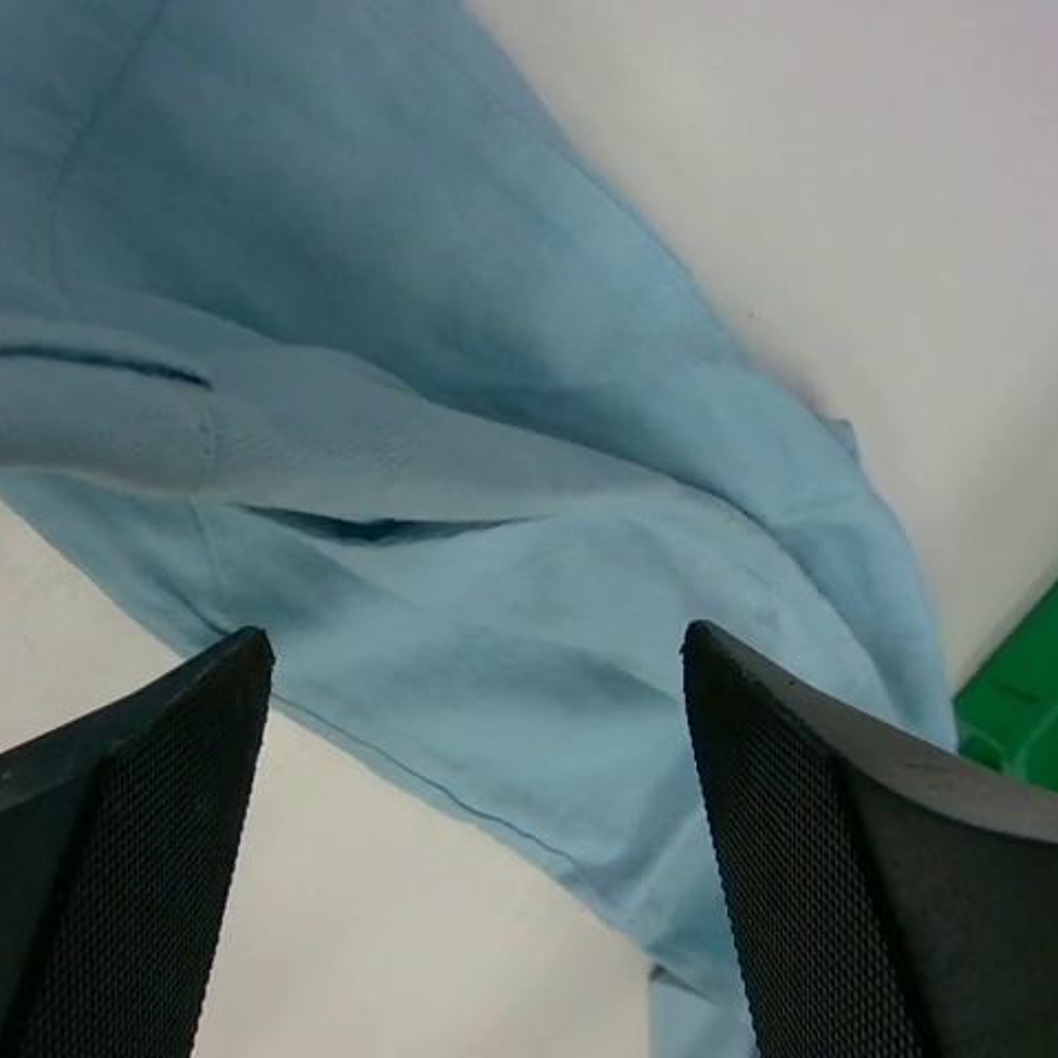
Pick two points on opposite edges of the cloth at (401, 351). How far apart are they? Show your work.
True size ~ 19.2 cm
Edges: (165, 639), (570, 147)
Size in the image = sqrt((570 - 165)**2 + (639 - 147)**2) = 637 px
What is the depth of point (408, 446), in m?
0.205
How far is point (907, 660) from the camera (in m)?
0.519
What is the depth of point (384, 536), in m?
0.253
